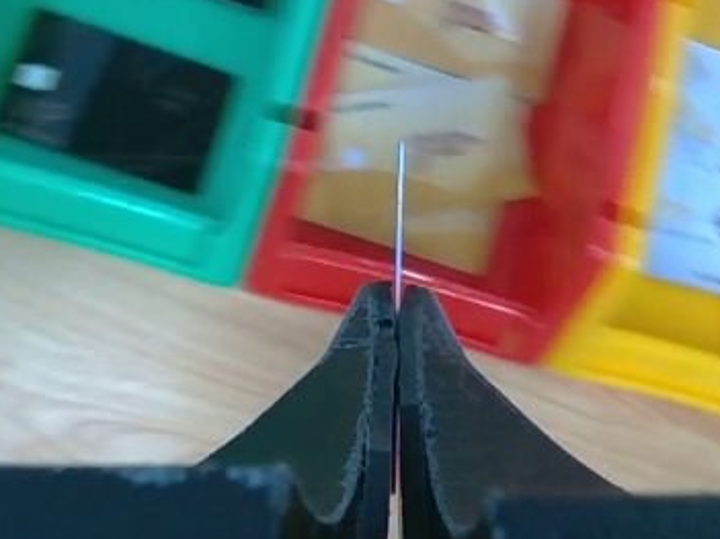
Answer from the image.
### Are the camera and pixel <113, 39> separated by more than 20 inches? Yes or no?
no

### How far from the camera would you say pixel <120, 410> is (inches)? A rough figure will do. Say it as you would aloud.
fourteen inches

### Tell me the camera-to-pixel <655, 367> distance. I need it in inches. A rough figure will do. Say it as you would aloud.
fourteen inches

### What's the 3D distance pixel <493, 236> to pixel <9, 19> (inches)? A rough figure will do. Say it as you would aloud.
eight inches

